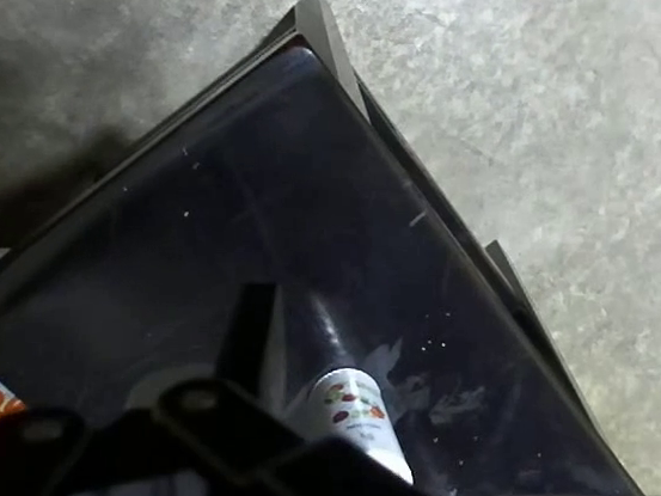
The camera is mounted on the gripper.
The picture puts point <264, 385> at a depth of 13.4 centimetres.
Point <130, 213> is at a depth of 44.4 centimetres.
From the lens, point <200, 198> is about 44.6 centimetres away.
